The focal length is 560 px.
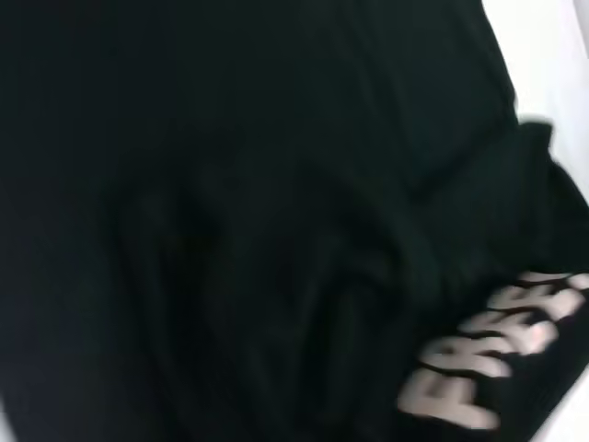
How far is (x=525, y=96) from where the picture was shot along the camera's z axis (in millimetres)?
577

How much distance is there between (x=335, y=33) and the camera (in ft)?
1.134

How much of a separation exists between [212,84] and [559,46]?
0.577 metres

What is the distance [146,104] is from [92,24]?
37 mm

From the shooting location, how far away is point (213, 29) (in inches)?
10.85

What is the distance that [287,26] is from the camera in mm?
316

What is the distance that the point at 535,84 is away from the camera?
1.984ft

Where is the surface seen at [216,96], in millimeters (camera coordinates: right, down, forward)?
(-34, -61, 270)

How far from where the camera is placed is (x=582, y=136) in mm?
693

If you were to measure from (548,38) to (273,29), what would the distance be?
0.493m

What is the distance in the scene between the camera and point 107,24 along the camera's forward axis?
9.25 inches

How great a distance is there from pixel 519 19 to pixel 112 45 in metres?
0.509

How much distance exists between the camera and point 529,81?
1.949 ft

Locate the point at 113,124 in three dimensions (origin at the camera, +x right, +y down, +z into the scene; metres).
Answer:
(-0.071, -0.040, 0.230)

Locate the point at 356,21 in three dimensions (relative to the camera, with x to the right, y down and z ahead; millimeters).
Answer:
(44, -130, 362)

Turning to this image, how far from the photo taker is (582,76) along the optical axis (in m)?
0.741

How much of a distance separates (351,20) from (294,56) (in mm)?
67
